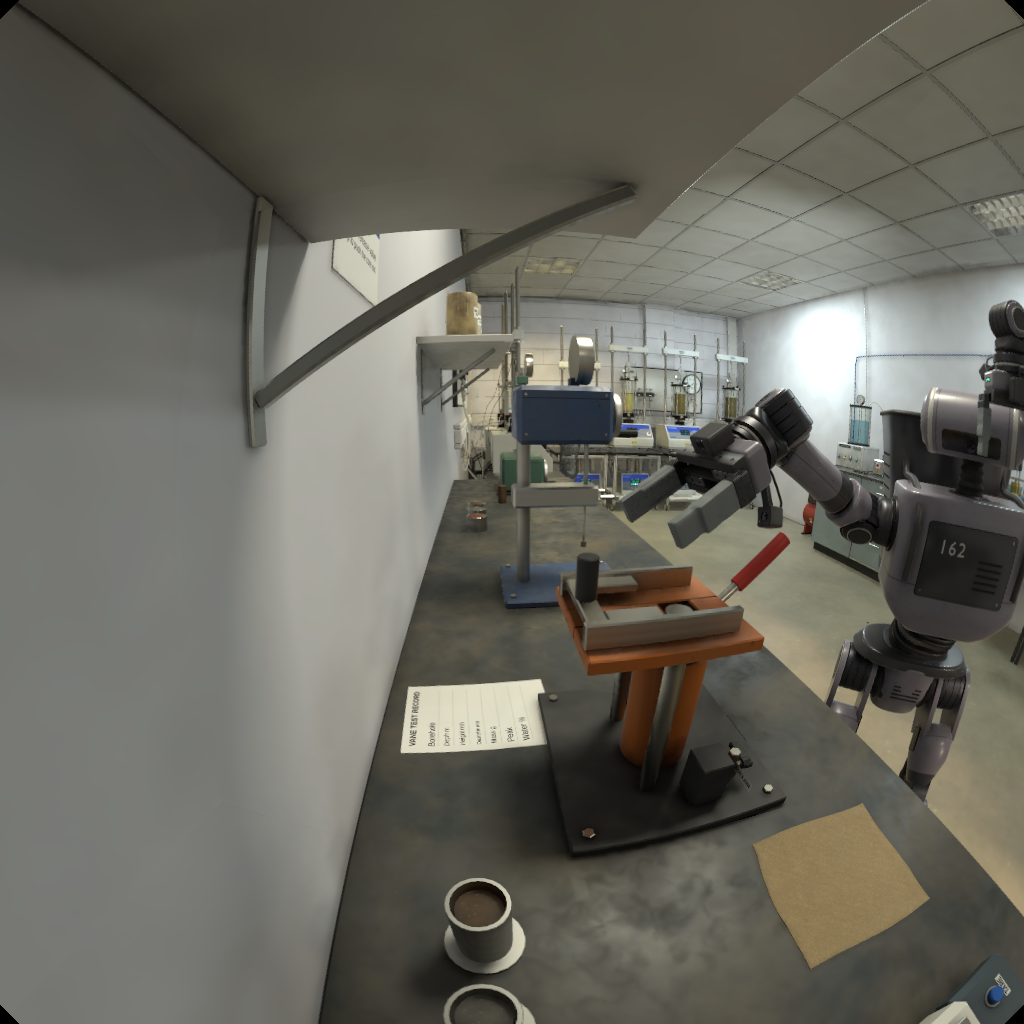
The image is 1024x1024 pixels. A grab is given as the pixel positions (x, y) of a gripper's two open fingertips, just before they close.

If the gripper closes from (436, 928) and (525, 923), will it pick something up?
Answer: Yes

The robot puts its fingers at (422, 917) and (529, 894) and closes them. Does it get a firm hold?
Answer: Yes

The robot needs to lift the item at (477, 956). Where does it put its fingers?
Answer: [[435, 928], [526, 917]]

